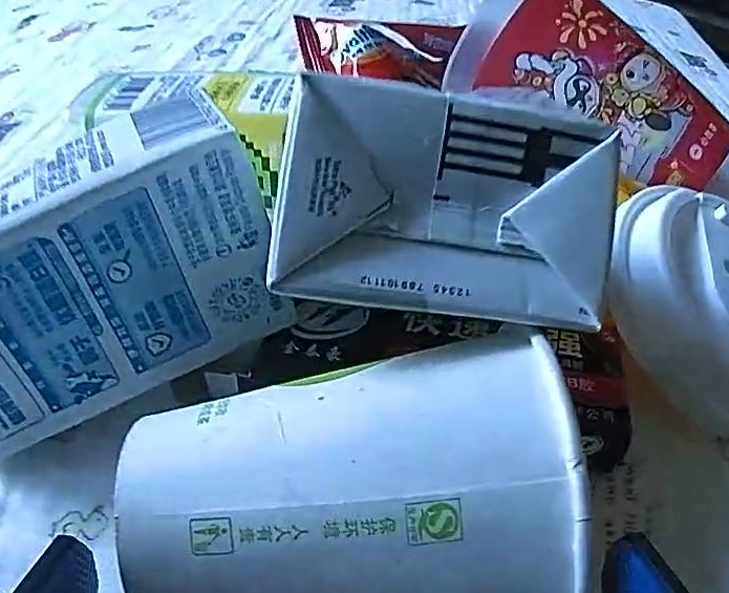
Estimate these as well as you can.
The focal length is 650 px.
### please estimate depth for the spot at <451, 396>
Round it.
The spot at <451, 396> sits about 11 centimeters away.

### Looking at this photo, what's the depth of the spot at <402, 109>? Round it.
11 centimeters from the camera.

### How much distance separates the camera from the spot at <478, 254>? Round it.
Estimated at 12 centimeters.

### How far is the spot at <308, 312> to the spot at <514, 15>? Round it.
15 centimeters or so.

